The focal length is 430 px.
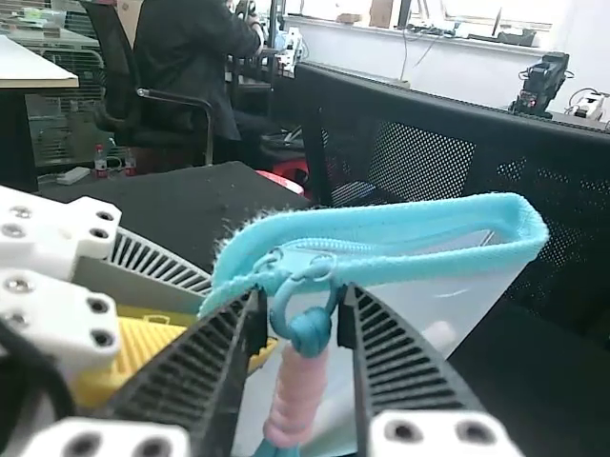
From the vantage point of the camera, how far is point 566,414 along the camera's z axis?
1.107ft

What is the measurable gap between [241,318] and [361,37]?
120.86 inches

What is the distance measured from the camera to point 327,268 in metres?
0.142

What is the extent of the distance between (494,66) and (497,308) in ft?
7.521

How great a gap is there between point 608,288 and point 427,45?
8.142ft

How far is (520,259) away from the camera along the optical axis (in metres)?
0.166

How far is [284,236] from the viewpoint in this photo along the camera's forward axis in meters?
0.150

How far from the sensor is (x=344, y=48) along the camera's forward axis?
9.768ft

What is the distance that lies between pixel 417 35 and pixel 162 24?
1726 millimetres

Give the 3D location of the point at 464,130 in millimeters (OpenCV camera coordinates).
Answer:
(165, -92, 432)

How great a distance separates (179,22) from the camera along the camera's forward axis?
1.447 m

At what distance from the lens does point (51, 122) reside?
221.2cm

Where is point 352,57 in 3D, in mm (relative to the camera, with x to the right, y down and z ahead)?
(360, -1134, 2961)

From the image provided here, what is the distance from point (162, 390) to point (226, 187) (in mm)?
578

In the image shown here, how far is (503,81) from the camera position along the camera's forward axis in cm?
233.8

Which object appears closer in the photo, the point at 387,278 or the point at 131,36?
the point at 387,278

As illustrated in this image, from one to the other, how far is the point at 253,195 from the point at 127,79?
1.141 meters

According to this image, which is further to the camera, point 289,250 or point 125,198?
point 125,198

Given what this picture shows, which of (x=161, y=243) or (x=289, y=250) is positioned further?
(x=161, y=243)

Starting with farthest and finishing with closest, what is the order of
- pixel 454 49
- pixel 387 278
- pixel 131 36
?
pixel 454 49 > pixel 131 36 > pixel 387 278

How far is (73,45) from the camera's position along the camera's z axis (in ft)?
7.200

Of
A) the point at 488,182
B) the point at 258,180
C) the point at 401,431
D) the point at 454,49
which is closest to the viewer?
the point at 401,431

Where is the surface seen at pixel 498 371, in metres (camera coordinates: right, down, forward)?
(0.170, 0.127, 0.372)
